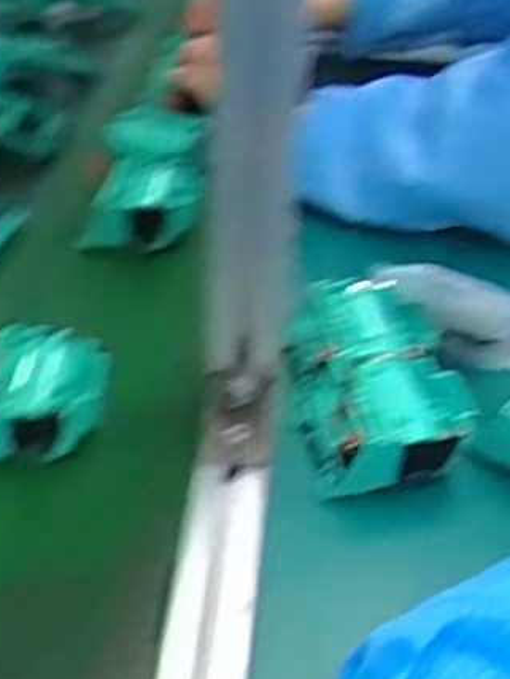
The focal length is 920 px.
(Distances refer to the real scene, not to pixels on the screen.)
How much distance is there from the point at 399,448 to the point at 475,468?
0.064m

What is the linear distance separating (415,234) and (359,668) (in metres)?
0.421

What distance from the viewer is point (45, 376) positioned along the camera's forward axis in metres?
0.498

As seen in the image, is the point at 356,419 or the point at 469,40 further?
the point at 469,40

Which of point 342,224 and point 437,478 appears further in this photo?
point 342,224

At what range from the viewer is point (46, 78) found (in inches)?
36.74

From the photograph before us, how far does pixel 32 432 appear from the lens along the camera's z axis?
0.476 meters

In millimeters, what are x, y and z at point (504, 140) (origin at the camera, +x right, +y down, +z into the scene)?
(168, -133, 647)

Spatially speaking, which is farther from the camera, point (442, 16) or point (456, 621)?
point (442, 16)

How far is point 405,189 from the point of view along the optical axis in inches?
26.65

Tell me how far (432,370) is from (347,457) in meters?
0.081

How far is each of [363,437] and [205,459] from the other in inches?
3.50

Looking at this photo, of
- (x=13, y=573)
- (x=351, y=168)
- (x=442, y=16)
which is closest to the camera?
(x=13, y=573)

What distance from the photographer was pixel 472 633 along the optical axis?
33.8 centimetres

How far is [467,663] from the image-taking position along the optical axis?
33.0 centimetres

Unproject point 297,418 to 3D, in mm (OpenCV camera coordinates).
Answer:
(25, 46, 528)

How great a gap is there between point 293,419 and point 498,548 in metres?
0.134

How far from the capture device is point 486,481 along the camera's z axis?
497 millimetres

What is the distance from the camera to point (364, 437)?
0.463 metres

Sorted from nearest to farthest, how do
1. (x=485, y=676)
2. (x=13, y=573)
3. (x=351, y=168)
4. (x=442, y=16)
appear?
1. (x=485, y=676)
2. (x=13, y=573)
3. (x=351, y=168)
4. (x=442, y=16)

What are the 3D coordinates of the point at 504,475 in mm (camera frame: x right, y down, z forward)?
(135, 74, 496)

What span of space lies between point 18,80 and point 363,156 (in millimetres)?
415

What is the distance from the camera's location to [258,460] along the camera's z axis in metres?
0.496
